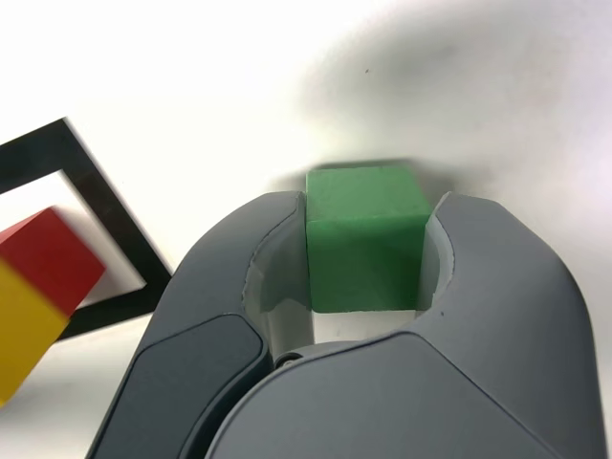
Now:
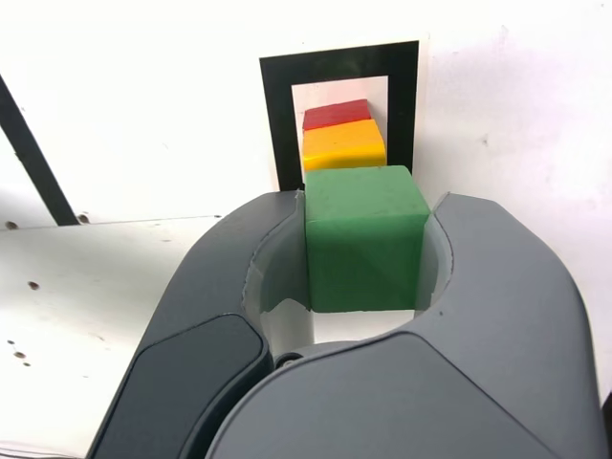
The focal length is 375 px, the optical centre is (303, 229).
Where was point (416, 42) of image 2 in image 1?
[63, 120]
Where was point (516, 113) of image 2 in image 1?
[260, 169]
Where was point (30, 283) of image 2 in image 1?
out of view
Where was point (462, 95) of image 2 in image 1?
[169, 167]
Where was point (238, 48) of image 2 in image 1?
out of view
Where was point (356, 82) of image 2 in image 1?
[26, 190]
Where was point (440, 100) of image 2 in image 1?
[146, 182]
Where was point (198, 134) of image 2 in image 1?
out of view
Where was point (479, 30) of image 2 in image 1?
[133, 79]
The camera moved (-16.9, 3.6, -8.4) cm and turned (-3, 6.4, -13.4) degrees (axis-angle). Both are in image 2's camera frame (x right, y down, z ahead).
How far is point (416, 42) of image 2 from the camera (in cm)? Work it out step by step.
Match in image 1: (63, 120)
Lens distortion: small
With the camera's turn undone = (63, 120) rotated by (3, -6.4, 13.4) degrees = (32, 25)
Parallax in x = 32 - 416 = -384 px
Pixels from centre = 32 - 303 = -271 px
Depth = (focal length · move right - pixels from centre · move ahead) / parallax = (375 · (-16.9) - (-271) · (-8.4)) / (-384) = (-6337.5 - 2276.4) / (-384) = -8613.9 / (-384) = 22.4 cm
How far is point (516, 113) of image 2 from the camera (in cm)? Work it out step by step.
Match in image 1: (260, 169)
Lens distortion: small
With the camera's turn undone = (260, 169) rotated by (3, -6.4, 13.4) degrees = (235, 134)
Parallax in x = 235 - 516 = -281 px
Pixels from centre = 235 - 303 = -68 px
Depth = (focal length · move right - pixels from centre · move ahead) / parallax = (375 · (-16.9) - (-68) · (-8.4)) / (-281) = (-6337.5 - 571.2) / (-281) = -6908.7 / (-281) = 24.6 cm
